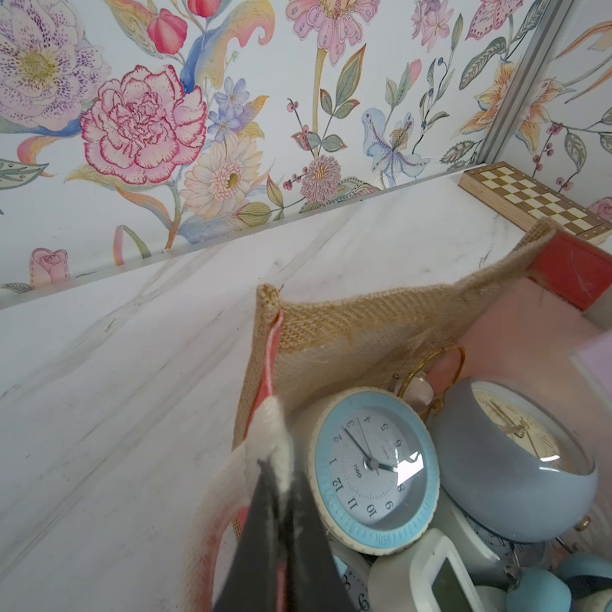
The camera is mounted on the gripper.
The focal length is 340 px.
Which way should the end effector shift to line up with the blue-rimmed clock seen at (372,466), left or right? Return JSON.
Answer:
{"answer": "right"}
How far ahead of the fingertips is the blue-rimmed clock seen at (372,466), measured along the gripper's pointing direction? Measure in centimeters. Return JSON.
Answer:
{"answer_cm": 7.0}
